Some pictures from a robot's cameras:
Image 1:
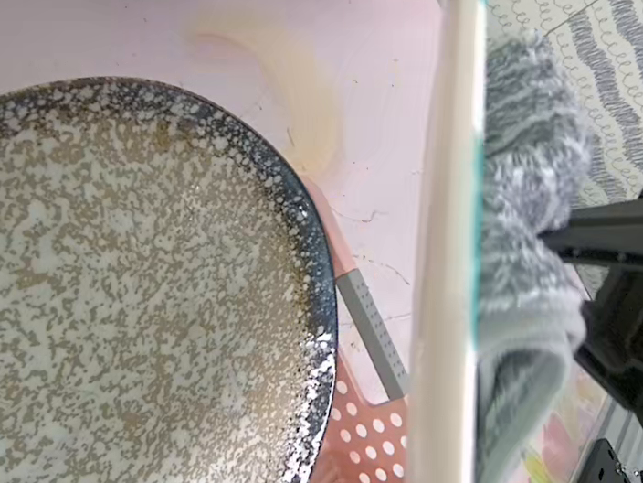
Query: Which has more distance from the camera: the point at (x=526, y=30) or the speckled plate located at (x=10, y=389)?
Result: the point at (x=526, y=30)
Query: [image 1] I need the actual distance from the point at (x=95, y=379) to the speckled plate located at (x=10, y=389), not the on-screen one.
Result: 34 millimeters
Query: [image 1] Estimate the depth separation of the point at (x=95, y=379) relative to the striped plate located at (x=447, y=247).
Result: 207 millimeters
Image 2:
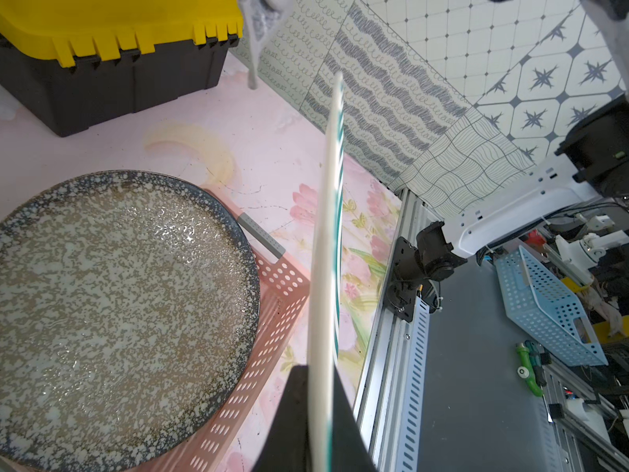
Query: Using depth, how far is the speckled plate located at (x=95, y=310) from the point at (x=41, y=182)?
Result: 217 millimeters
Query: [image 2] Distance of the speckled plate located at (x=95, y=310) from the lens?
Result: 249 millimeters
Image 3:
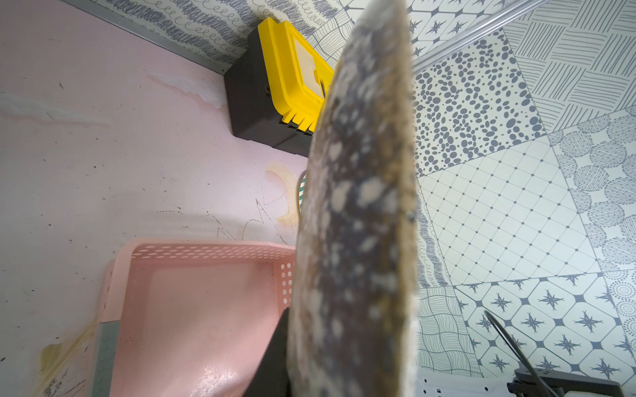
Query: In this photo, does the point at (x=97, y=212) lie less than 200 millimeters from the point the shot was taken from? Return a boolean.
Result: false
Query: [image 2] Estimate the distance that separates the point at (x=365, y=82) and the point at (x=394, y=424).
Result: 692 millimeters
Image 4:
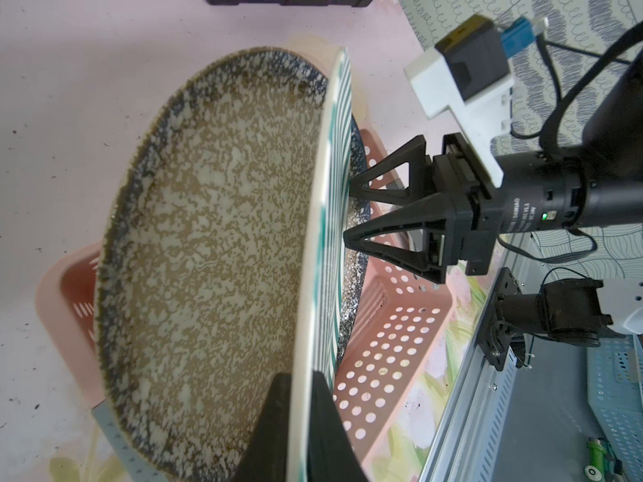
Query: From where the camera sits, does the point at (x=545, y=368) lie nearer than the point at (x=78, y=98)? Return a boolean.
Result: false
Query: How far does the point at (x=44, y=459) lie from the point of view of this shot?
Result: 157 millimeters
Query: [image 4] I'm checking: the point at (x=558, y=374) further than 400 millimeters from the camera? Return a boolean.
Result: true
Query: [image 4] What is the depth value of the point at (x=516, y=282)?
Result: 583 millimeters
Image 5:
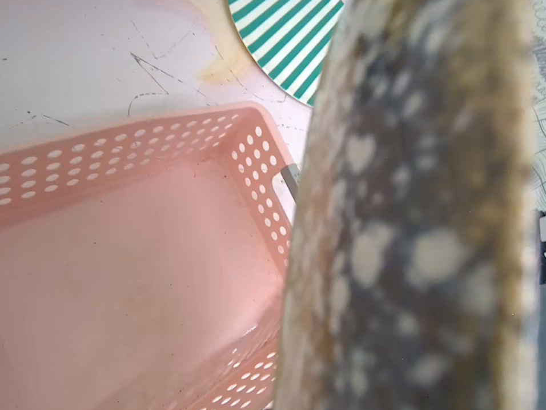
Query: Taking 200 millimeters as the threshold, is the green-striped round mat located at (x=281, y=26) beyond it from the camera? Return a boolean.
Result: true
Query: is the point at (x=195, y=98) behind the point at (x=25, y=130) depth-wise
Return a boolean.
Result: true
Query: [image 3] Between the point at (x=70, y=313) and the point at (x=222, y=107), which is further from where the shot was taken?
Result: the point at (x=222, y=107)
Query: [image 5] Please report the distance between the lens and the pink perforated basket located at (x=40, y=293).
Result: 299 millimeters
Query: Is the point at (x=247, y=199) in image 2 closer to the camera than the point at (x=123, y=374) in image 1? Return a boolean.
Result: false
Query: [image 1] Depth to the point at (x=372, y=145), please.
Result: 564 millimeters
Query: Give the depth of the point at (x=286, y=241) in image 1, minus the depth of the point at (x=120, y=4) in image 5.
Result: -56 millimeters
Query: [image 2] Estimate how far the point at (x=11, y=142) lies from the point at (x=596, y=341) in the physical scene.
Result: 1280 millimeters
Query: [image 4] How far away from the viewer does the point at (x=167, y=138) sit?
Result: 123 millimeters
